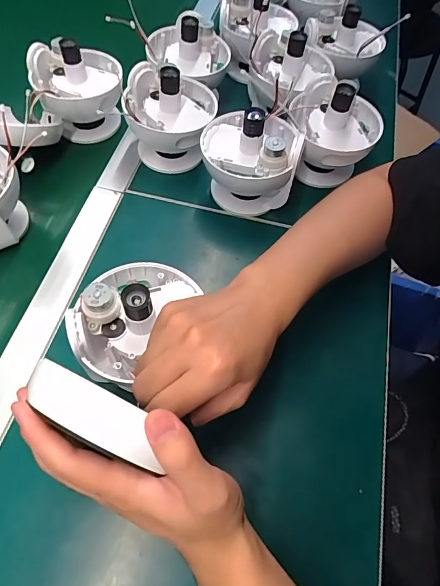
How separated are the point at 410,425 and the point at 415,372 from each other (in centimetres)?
10.0

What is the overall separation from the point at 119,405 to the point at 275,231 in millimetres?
334

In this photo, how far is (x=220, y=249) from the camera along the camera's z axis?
0.484 meters

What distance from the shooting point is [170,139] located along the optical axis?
0.478m

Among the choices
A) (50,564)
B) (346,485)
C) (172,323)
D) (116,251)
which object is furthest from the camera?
(116,251)

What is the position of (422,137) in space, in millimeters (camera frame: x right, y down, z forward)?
(430, -331, 848)

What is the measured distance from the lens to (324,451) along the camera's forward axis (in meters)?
0.372

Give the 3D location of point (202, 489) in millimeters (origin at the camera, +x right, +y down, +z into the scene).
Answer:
(-10, 111, 222)

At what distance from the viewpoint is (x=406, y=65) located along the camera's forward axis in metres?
1.324

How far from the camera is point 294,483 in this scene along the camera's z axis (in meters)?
0.362

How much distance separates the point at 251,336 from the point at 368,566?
23.0 cm

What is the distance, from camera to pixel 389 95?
69.9cm

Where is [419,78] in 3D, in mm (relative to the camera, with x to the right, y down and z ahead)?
(705, -757, 1409)

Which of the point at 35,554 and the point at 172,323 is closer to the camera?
the point at 172,323

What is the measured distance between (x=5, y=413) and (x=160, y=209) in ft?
0.954

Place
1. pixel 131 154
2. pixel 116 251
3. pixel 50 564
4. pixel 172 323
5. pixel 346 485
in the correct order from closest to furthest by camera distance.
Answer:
1. pixel 172 323
2. pixel 50 564
3. pixel 346 485
4. pixel 116 251
5. pixel 131 154

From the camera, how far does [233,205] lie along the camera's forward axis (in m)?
0.505

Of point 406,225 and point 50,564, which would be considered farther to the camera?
point 406,225

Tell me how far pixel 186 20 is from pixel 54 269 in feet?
1.194

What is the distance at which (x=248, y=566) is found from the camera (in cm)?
25.3

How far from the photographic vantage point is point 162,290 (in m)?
0.379

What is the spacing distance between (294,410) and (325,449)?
45 millimetres

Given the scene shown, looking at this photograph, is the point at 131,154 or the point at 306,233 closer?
the point at 306,233
